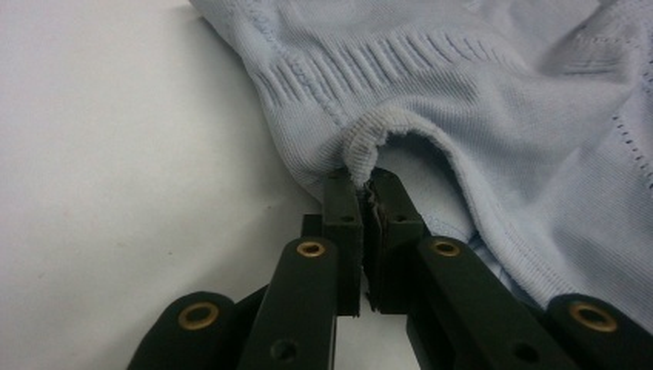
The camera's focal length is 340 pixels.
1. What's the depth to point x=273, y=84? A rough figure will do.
129 mm
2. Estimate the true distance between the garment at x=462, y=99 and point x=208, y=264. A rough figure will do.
108 mm
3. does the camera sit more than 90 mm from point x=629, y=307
Yes
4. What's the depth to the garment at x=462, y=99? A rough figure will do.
121 mm
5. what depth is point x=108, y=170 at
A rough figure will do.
126 mm
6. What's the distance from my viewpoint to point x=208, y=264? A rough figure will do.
117 mm
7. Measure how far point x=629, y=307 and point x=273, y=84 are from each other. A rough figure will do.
164 mm
